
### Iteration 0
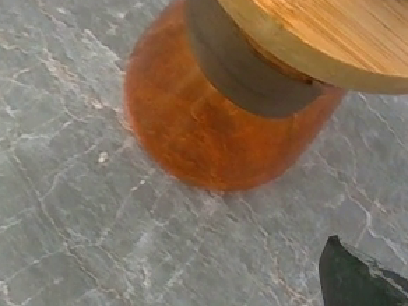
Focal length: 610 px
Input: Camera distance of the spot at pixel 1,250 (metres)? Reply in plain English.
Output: Roughly 0.240 m.
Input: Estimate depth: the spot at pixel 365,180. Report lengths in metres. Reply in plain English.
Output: About 0.298 m.
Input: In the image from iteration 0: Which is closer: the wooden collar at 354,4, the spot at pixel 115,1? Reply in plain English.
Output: That would be the wooden collar at 354,4.

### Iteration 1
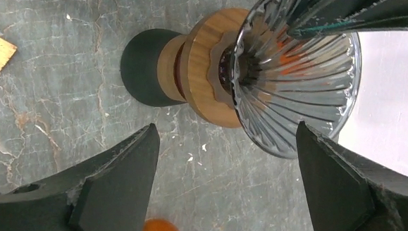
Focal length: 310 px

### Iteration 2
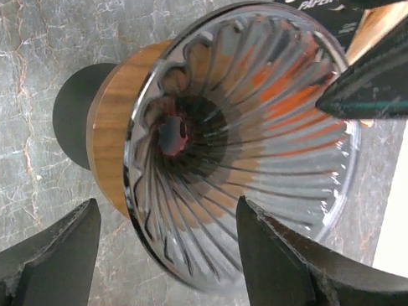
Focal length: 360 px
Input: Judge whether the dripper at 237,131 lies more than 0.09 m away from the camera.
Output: yes
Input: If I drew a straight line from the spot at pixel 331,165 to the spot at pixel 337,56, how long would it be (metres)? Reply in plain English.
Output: I'd say 0.049 m.
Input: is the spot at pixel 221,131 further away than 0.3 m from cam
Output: no
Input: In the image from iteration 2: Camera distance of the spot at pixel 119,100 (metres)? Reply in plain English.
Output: It's roughly 0.163 m from the lens.
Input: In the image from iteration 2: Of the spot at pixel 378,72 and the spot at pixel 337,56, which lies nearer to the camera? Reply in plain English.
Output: The spot at pixel 378,72, by the look of it.
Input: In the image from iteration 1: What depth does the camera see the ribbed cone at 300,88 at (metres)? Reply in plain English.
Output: Close to 0.221 m.
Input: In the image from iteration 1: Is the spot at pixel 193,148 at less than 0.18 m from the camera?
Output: no
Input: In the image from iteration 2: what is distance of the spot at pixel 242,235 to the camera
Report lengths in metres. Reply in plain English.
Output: Somewhere near 0.136 m.
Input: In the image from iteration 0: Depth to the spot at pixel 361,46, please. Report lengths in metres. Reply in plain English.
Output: It's roughly 0.142 m from the lens.
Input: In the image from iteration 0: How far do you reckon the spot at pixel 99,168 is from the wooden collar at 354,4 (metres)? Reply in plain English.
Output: The distance is about 0.148 m.
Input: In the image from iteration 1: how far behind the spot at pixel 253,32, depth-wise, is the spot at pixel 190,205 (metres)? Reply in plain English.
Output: My estimate is 0.228 m.
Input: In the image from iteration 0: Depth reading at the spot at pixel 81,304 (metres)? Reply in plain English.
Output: About 0.244 m.
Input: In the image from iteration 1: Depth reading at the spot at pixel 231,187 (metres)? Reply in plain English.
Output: About 0.467 m.
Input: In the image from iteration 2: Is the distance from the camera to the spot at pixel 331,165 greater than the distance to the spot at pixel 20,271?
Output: yes
